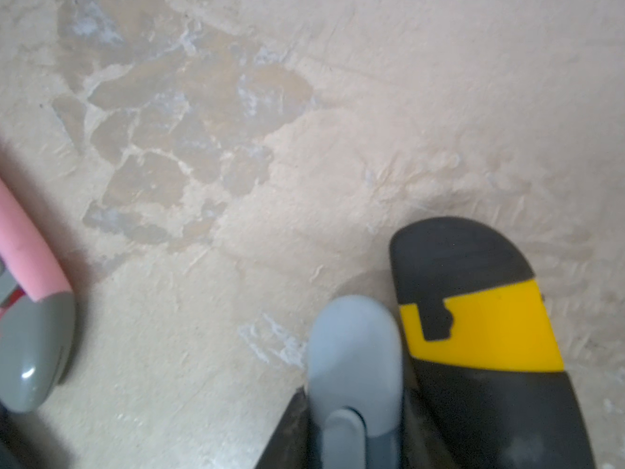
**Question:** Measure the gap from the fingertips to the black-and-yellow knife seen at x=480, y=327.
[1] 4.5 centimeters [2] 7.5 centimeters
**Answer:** 1

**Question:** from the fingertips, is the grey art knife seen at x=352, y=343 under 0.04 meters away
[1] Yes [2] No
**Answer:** 1

